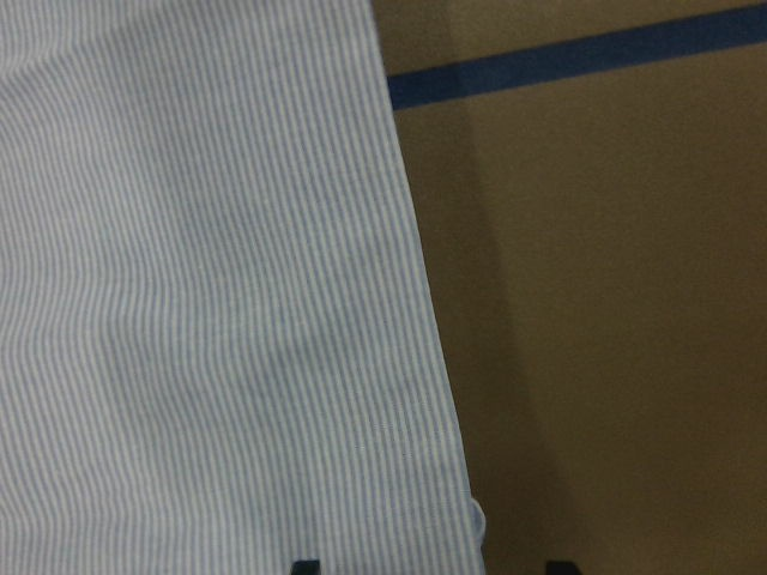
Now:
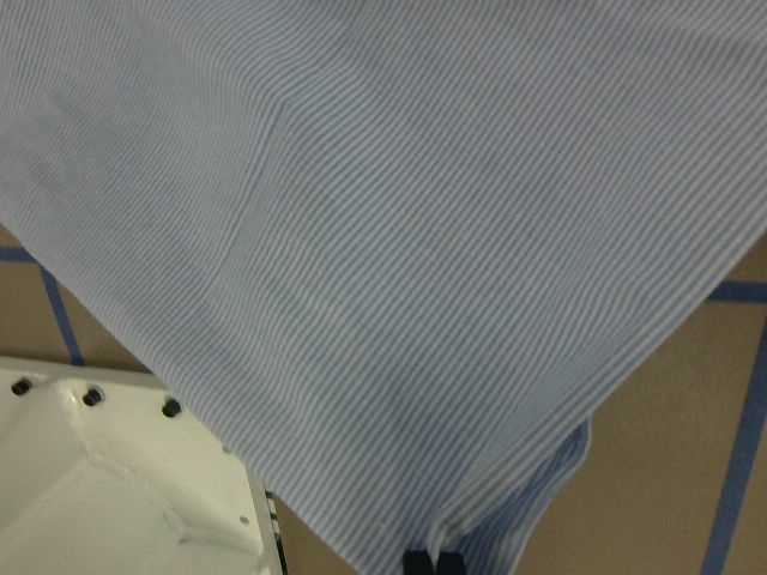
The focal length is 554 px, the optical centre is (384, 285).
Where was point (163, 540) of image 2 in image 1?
out of view
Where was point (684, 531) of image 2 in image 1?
out of view
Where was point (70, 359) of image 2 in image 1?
out of view
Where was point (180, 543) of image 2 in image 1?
out of view
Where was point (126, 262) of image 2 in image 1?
out of view
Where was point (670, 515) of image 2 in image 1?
out of view
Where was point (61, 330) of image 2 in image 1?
out of view
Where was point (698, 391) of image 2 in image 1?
out of view
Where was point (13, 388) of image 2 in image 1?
out of view
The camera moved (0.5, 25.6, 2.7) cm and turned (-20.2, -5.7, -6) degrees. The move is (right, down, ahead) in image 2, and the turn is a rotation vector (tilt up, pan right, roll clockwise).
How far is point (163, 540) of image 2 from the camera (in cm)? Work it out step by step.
Same point in image 1: out of view, so can't triangulate
Depth by eye ≈ 40.2 cm
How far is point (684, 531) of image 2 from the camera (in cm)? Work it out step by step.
Same point in image 1: out of view, so can't triangulate
Depth by eye ≈ 28.6 cm
